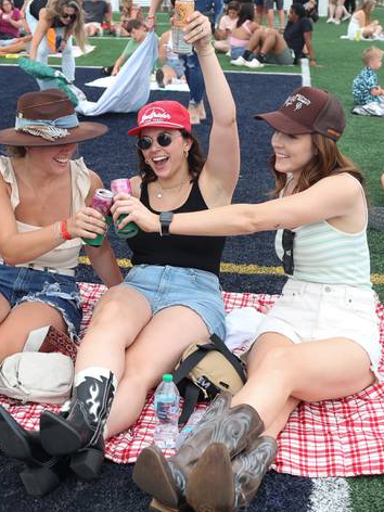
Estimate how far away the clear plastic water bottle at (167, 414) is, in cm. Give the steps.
Edge pixels: (167, 374), (167, 455)
Physical span ≈ 35.2 cm
Span in pixels = 455 - 374 = 81 px
Focal length ≈ 790 px
Distance from the camera = focal length × physical span / span in pixels = 790 × 35.2 / 81 = 343.3 cm
